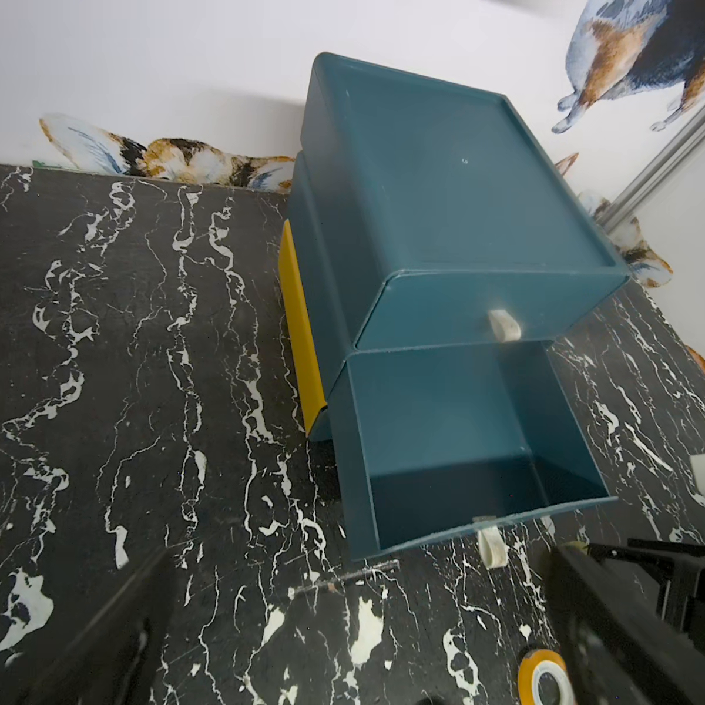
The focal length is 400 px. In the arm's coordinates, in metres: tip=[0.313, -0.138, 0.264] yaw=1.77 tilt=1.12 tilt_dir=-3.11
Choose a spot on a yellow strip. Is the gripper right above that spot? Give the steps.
Yellow strip: at (311, 392)
Spot straight below the gripper: (253, 620)
Error right in the image ≈ 0.020 m
Error up in the image ≈ 0.157 m
Image right, in the arm's axes = (cos(yaw), sin(yaw)) = (cos(1.77), sin(1.77)) = (-0.198, 0.980)
Image up, in the arm's axes = (-sin(yaw), cos(yaw)) = (-0.980, -0.198)
Move = error right × image right + error up × image up = 0.020 × (-0.198, 0.980) + 0.157 × (-0.980, -0.198) = (-0.158, -0.011) m
Target = tip + move = (0.313, -0.138) + (-0.158, -0.011) = (0.155, -0.149) m
Distance to move = √((-0.158)² + (-0.011)²) = 0.158 m
Lined up (within 0.02 m)? 0.158 ≥ 0.02, so no
